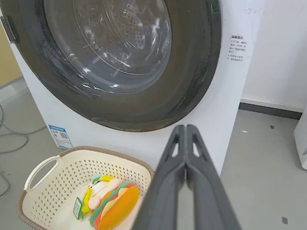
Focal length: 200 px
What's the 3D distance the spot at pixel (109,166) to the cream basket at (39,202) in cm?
The real-world distance between the spot at pixel (109,166) and the cream basket at (39,202) is approximately 19.3 cm.
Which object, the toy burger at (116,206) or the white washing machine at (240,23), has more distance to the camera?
In terms of distance to the camera, between the toy burger at (116,206) and the white washing machine at (240,23) the larger belongs to the toy burger.
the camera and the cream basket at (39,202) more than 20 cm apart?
Yep
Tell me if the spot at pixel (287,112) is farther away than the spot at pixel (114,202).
Yep
